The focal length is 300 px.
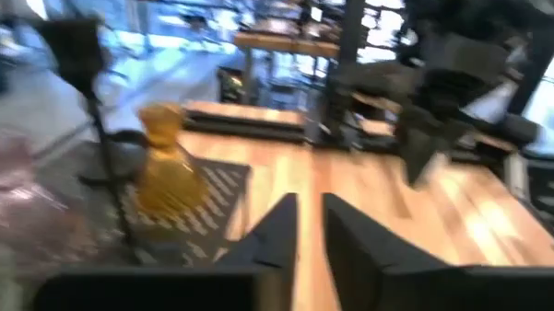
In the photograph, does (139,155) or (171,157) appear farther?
(139,155)

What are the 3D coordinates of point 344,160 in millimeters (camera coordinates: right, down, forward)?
(153, 12, 678)

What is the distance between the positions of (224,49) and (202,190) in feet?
13.072

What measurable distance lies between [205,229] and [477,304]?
10.18 inches

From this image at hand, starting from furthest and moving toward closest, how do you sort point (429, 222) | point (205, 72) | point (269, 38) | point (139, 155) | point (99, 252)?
point (205, 72), point (269, 38), point (429, 222), point (139, 155), point (99, 252)

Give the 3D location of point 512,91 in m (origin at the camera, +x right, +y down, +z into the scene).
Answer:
(0.495, -0.135, 0.610)

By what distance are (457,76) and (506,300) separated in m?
0.303

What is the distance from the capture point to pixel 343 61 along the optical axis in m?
0.601

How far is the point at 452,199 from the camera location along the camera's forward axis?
0.576 m

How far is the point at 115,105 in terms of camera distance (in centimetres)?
268.1

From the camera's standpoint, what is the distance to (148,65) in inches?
146.45

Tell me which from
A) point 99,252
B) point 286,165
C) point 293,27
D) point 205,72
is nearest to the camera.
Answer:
point 99,252

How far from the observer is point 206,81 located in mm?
3361

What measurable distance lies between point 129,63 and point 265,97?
85.61 inches

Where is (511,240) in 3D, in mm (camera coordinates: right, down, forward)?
(394, 144, 487)

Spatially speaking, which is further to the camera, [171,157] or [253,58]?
[253,58]

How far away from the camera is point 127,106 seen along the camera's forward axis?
8.790 ft

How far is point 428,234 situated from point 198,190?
1.295 feet

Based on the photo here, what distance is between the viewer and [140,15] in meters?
3.810

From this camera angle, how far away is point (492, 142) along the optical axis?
0.315 metres

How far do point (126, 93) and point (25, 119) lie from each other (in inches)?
32.24

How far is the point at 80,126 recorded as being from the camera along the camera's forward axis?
97.23 inches
